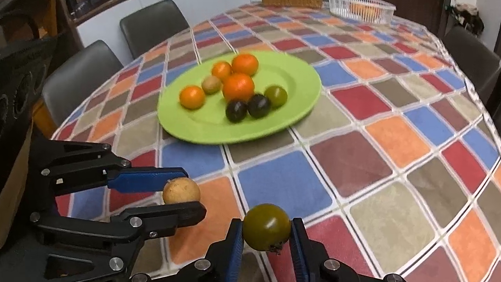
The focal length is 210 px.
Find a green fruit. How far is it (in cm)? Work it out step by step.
Location: (266, 225)
Endpoints: (242, 225), (290, 229)
Size in pixels = sqrt((290 - 242)^2 + (229 - 225)^2) = 48 px
Actual size: about 2.5 cm
Depth = focal length * actual size / size in pixels = 210 * 2.5 / 48 = 10.9 cm
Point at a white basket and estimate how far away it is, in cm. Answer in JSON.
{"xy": [363, 8], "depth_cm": 50.0}
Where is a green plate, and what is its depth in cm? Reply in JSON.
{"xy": [204, 126], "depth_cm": 23.0}
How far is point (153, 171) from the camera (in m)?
0.133
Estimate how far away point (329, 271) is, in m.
0.072
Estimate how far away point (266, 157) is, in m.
0.210
